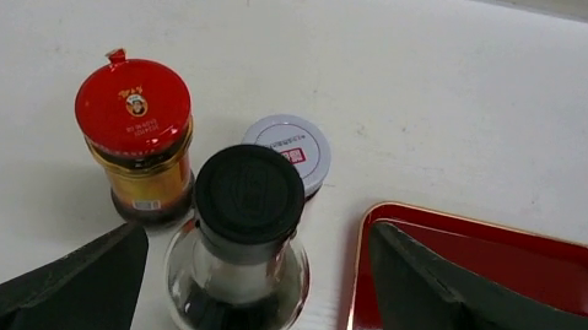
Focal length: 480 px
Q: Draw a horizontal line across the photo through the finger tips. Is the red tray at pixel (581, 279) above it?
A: no
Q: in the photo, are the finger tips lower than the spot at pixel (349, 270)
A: no
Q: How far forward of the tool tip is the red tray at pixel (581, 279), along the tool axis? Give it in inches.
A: around 4.4 in
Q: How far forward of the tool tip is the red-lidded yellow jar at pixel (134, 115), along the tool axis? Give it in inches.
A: around 4.7 in
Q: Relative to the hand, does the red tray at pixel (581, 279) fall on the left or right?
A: right
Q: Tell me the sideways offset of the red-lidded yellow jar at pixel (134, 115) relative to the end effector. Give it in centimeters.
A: 7.3 cm left
